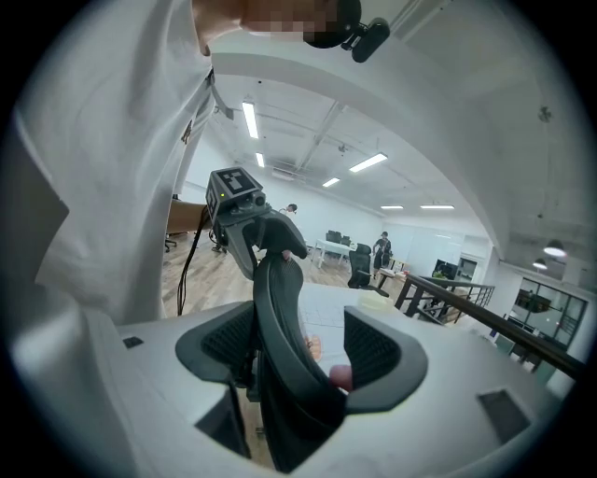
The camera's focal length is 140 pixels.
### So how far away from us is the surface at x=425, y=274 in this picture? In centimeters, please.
Around 393.0 centimeters.

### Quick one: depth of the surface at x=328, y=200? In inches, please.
Around 212.0 inches.

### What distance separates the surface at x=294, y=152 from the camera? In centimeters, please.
Around 427.6 centimeters.

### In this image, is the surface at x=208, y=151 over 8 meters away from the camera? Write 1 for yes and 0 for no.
0

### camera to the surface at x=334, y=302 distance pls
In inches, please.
Around 33.7 inches.

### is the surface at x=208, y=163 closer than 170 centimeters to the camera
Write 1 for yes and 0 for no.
0

